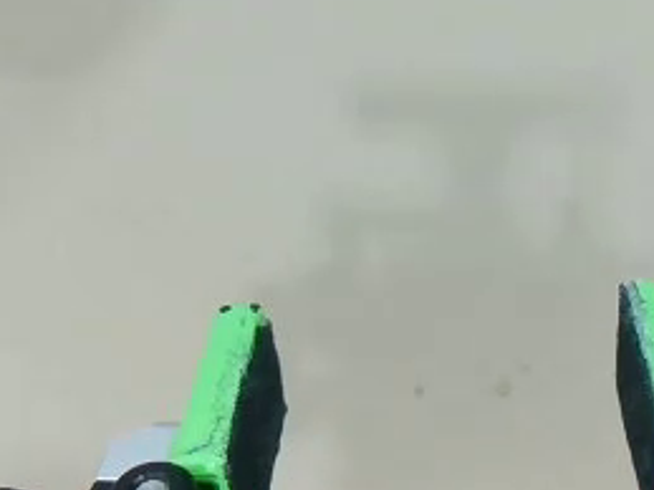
Quick one: depth of the point at <291, 455>?
Answer:
11.4 inches
Compare the depth of the point at <617, 112> and the point at <228, 420>. Which is farther?
Answer:
the point at <617, 112>
How much is the distance from the point at <291, 455> to the point at <114, 428>?
Answer:
2.3 inches
How far from the camera would you say the point at <311, 54> is?
Answer:
10.9 inches
Not the pixel distance, the real one: how far is the point at <309, 173> from the point at <228, 420>?
Answer:
6.1 inches
The point at <114, 428> — depth?
Answer:
11.6 inches
